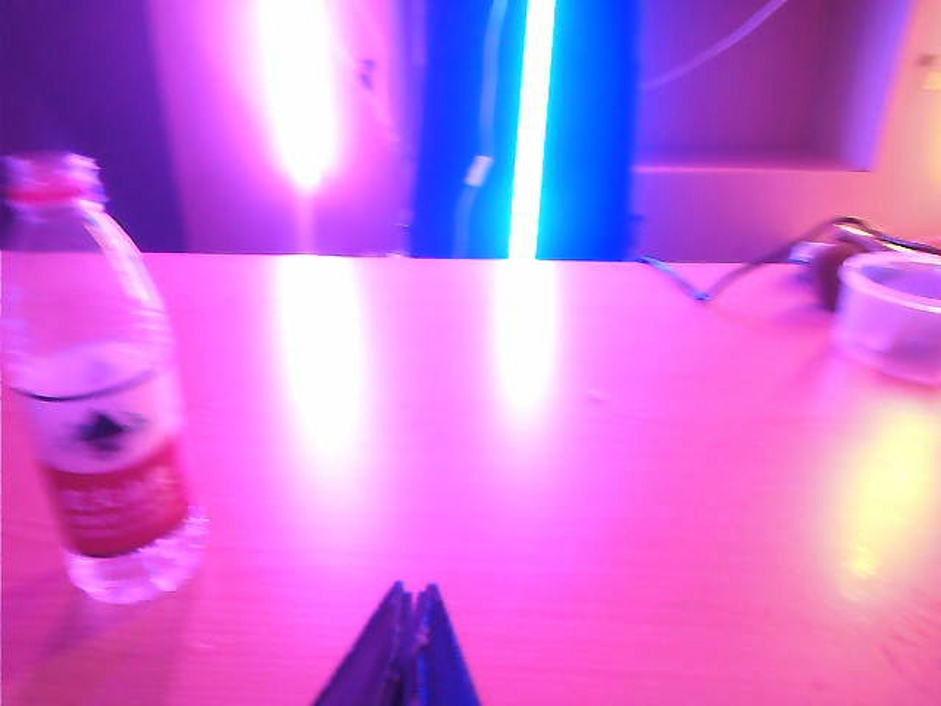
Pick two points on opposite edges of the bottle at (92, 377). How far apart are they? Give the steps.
Actual size ~ 22.2 cm
Edges: (50, 153), (134, 601)
Apparent size = sqrt((134 - 50)**2 + (601 - 153)**2) = 456 px
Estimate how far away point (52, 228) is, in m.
0.285
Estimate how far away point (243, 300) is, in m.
0.766
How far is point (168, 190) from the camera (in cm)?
169.4
